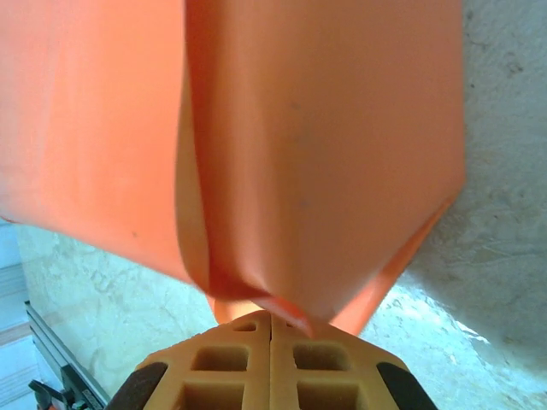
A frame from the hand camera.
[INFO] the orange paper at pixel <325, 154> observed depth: 5.8 centimeters
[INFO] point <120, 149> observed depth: 6.5 centimeters
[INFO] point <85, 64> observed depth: 7.1 centimeters
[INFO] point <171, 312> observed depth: 21.0 centimeters
